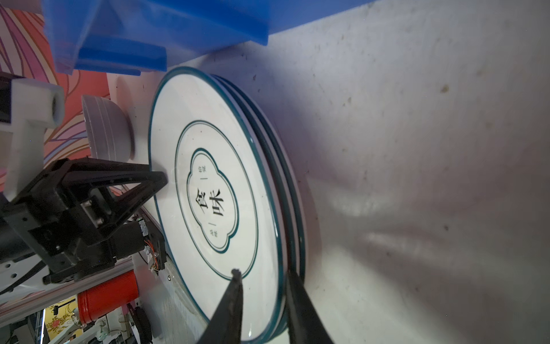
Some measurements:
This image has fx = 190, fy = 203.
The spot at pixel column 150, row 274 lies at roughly 50.0 cm from the camera.
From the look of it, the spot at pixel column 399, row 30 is 7.1 cm from the camera.
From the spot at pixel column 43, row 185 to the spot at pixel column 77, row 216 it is 3.3 cm.
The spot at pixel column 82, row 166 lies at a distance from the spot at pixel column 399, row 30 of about 26.8 cm.
